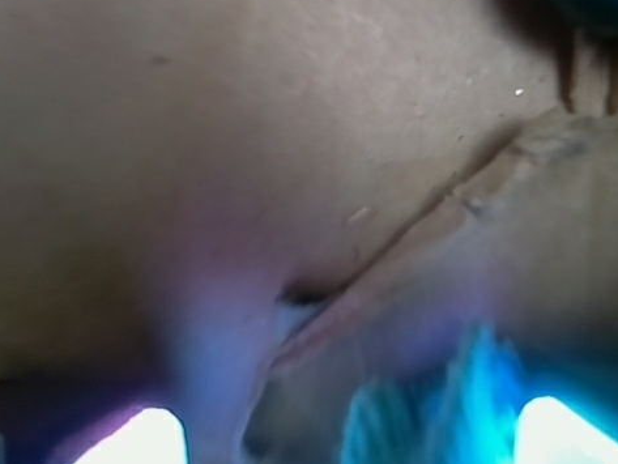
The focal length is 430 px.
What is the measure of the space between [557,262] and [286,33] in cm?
5.2

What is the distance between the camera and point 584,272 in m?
0.064

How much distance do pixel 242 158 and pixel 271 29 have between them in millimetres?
17

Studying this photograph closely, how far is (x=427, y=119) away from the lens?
0.061 meters

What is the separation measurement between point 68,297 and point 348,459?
0.051m

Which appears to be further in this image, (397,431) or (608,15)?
(397,431)

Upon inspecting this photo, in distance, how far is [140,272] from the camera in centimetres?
6.3

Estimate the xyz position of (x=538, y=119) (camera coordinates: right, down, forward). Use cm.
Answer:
(3.3, -1.6, 6.0)

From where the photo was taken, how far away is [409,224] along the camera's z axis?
64mm

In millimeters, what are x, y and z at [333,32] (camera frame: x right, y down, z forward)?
(3, -26, 57)

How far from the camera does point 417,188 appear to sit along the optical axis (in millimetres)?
63

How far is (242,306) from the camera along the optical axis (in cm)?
6.5

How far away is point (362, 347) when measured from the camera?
0.068m

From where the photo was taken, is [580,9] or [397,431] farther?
[397,431]

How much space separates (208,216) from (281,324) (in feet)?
0.065

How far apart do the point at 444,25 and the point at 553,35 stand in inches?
0.61

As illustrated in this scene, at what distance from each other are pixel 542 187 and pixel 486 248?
1.2 centimetres

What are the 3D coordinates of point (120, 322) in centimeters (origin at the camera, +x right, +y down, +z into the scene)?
(-2.8, 1.3, 6.4)

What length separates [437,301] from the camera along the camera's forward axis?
66 mm

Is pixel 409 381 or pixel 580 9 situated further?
pixel 409 381

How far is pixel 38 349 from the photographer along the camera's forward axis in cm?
6.4
